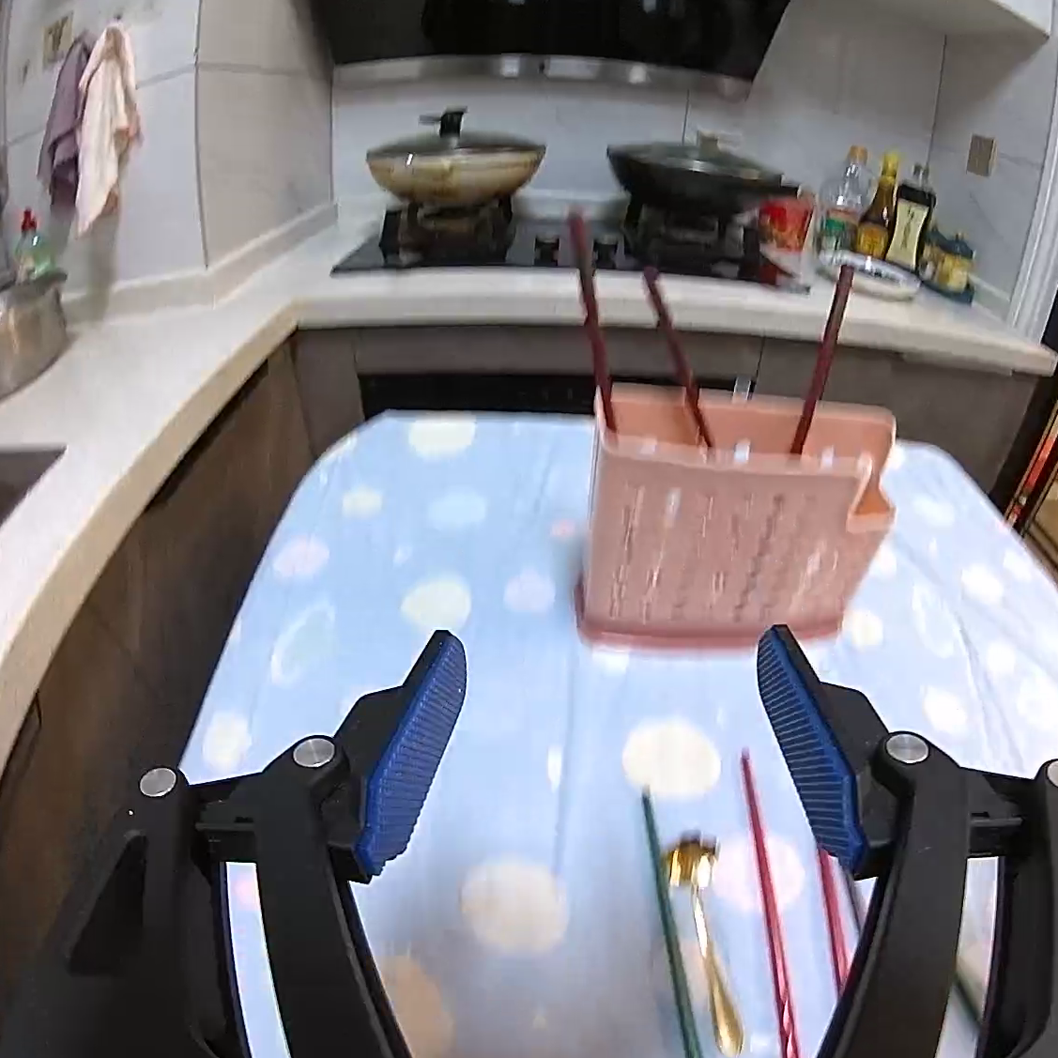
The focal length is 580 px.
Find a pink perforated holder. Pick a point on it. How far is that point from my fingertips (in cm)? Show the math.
Where the fingertips would meet: at (606, 634), depth ≈ 13.1 cm
Pink perforated holder: at (744, 537), depth ≈ 30.2 cm
Forward = object depth − fingertip depth = 30.2 − 13.1 = 17.1 cm
Right of the fingertips ≈ 7.4 cm
Down from the fingertips ≈ -0.6 cm
Distance = √(forward² + right² + down²) = √(17.1² + 7.4² + (-0.6)²) = 18.6 cm
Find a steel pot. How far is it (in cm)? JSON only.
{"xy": [447, 168], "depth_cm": 77.2}
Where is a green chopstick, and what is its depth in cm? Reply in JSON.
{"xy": [655, 859], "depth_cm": 24.0}
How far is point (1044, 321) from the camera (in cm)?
87.5
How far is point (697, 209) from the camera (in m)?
0.91
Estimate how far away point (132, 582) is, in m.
0.36
